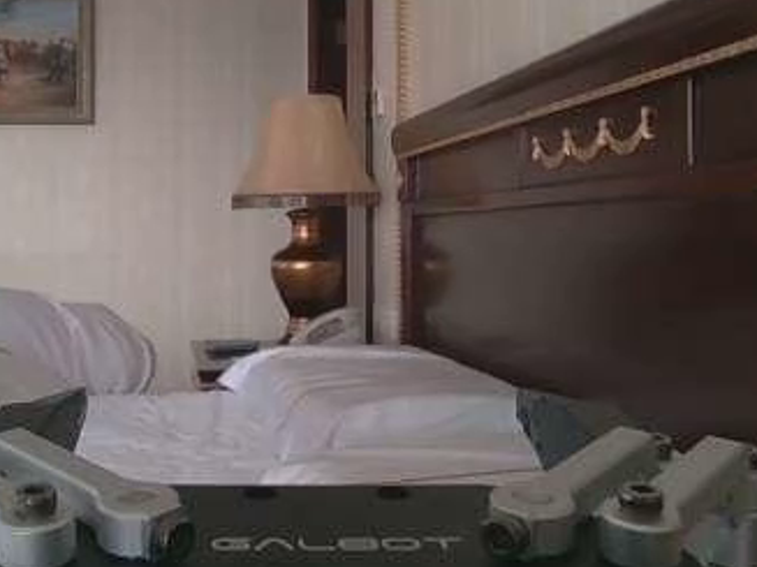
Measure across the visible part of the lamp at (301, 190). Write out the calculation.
Real size: about 54.1 cm
Endpoints: (268, 110), (340, 283)
Size in the image = sqrt((340 - 268)^2 + (283 - 110)^2) = 187 px
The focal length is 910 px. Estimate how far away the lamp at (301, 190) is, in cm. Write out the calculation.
Depth = focal length * real size / size in the image = 910 * 54.1 / 187 = 263.3 cm
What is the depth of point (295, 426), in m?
1.399
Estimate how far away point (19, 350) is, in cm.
163.0
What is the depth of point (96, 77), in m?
3.877
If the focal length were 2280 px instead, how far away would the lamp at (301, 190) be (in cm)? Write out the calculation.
Depth = focal length * real size / size in the image = 2280 * 54.1 / 187 = 659.6 cm
